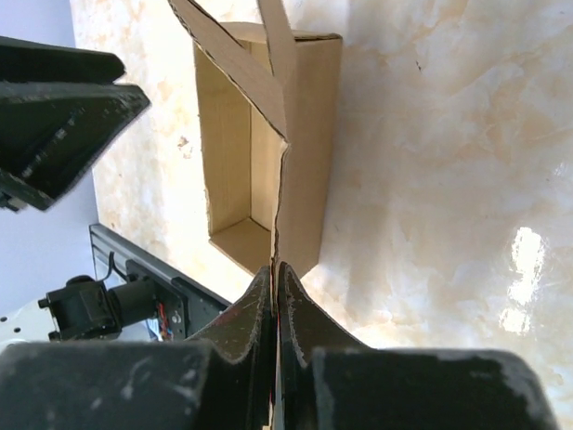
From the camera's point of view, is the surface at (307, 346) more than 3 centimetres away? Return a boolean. true
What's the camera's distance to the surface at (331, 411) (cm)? 3.0 centimetres
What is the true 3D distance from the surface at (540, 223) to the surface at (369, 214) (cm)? 10.8 centimetres
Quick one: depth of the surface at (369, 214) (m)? 0.270 metres
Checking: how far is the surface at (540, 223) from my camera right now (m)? 0.193 metres
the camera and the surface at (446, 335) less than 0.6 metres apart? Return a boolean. true
